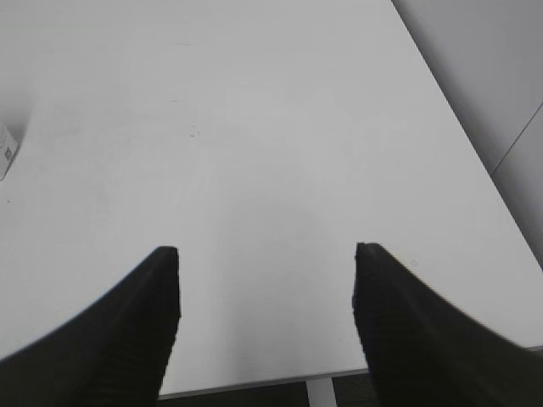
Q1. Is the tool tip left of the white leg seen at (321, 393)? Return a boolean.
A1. True

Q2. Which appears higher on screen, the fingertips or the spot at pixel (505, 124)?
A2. The spot at pixel (505, 124)

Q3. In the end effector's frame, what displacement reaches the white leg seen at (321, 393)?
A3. Right: 4.2 cm, down: 21.1 cm, forward: 13.3 cm

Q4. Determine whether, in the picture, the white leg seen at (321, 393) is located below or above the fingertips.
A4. Below

